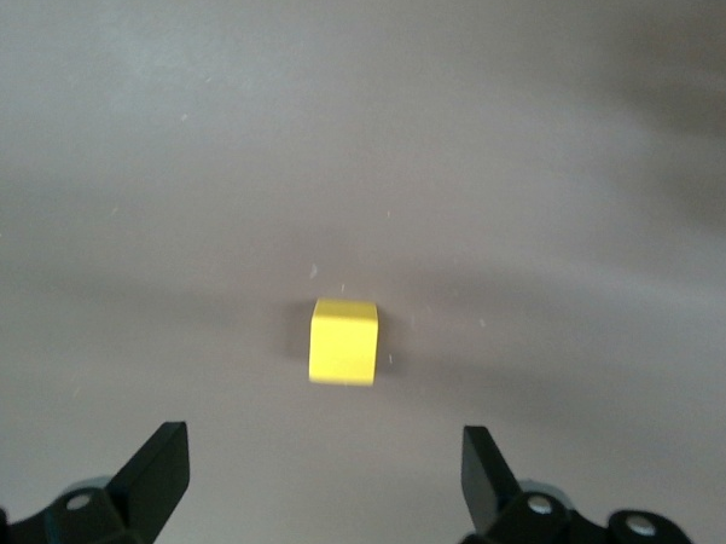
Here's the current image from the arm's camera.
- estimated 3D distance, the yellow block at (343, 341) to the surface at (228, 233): 13.0 cm
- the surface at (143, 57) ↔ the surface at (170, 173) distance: 8.9 cm
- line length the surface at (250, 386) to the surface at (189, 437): 7.9 cm
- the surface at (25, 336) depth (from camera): 40.5 cm
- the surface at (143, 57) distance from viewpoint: 35.2 cm
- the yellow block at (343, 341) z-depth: 35.0 cm
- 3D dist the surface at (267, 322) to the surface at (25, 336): 21.5 cm
